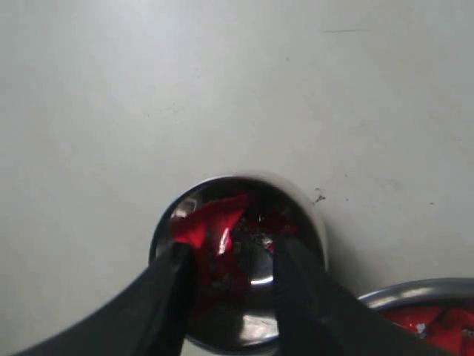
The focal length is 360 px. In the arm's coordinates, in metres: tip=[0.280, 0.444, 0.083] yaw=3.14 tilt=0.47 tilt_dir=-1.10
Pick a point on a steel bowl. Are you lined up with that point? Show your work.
Steel bowl: at (241, 328)
Spot straight below the gripper: (235, 258)
Gap right in the picture: about 0.000 m
Gap up in the picture: about -0.027 m
Picture right, in the arm's axes = (cos(yaw), sin(yaw)) = (cos(3.14), sin(3.14)) = (-1.000, 0.002)
Picture up, in the arm's axes = (-sin(yaw), cos(yaw)) = (-0.002, -1.000)
Move = gap right * picture right + gap up * picture up = 0.000 * (-1.000, 0.002) + (-0.027) * (-0.002, -1.000) = (0.000, 0.027) m
Target = tip + move = (0.280, 0.444) + (0.000, 0.027) = (0.280, 0.471) m
Distance to move = sqrt(0.000^2 + 0.027^2) = 0.027 m
Lined up (within 0.02 m)? 0.027 >= 0.02, so no
